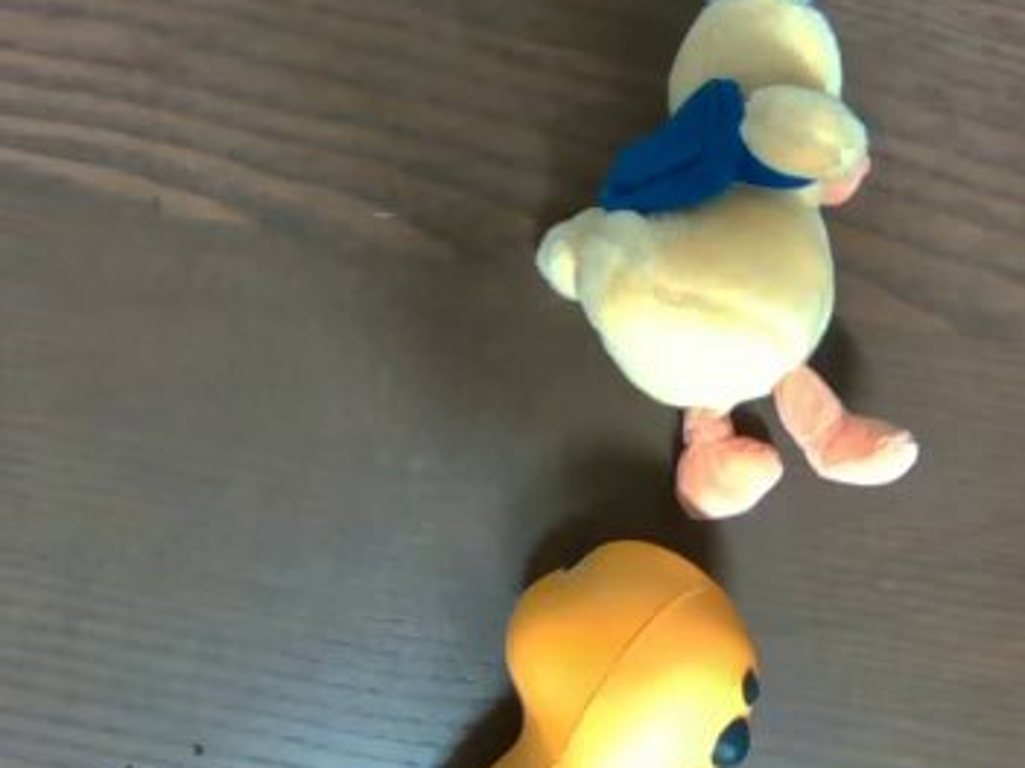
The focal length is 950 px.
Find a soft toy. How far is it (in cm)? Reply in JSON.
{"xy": [696, 267], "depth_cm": 23.5}
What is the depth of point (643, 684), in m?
0.23
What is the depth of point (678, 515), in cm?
29.5
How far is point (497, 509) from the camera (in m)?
0.29
